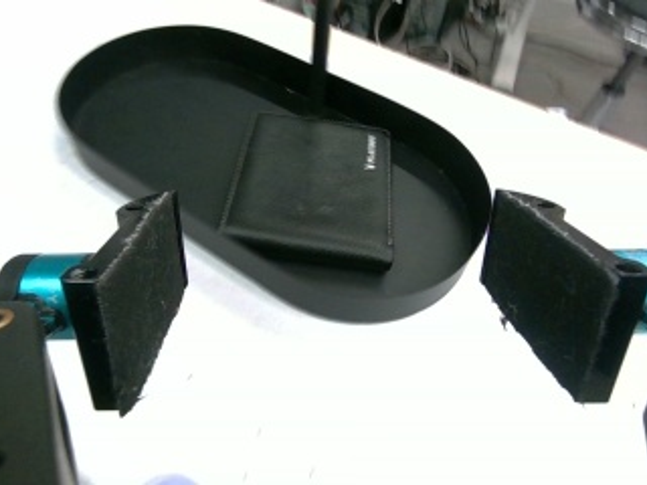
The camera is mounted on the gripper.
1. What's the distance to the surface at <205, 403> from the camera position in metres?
approximately 0.202 meters
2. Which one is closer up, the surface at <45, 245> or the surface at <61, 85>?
the surface at <45, 245>
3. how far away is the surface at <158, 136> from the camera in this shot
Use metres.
approximately 0.297 meters
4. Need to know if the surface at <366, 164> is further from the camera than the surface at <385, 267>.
yes
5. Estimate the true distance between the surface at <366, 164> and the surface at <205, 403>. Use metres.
approximately 0.171 meters
